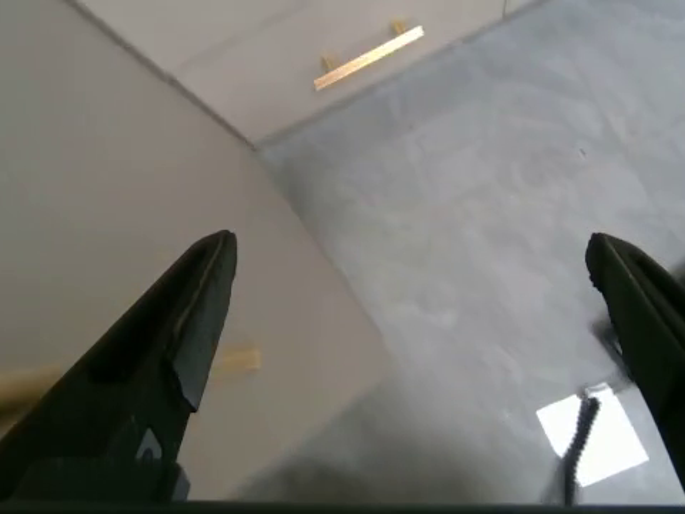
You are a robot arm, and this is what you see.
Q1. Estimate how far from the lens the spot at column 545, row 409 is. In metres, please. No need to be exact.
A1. 0.66

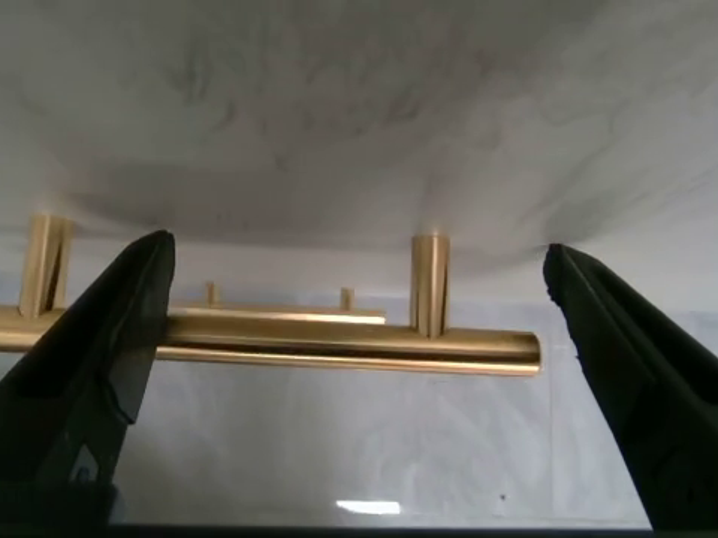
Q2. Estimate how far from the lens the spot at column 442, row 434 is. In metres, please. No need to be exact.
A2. 0.52

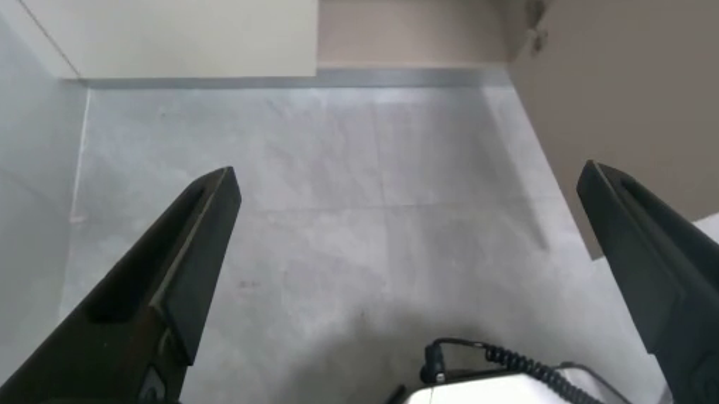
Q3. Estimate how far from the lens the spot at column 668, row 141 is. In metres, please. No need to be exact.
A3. 0.57

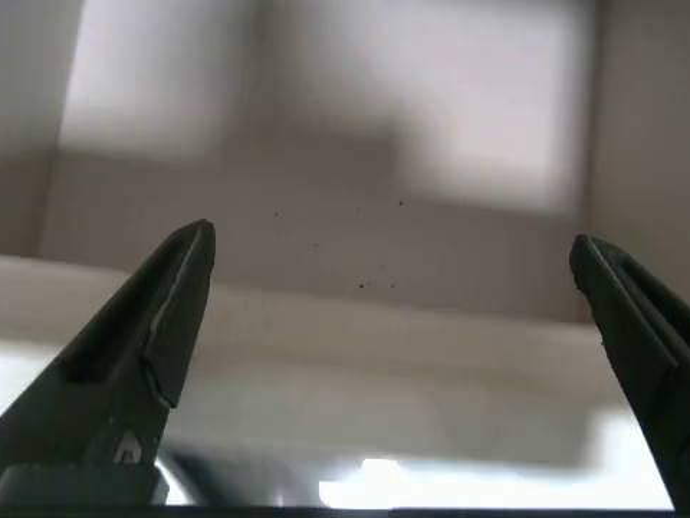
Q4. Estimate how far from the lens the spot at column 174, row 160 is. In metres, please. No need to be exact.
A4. 0.28

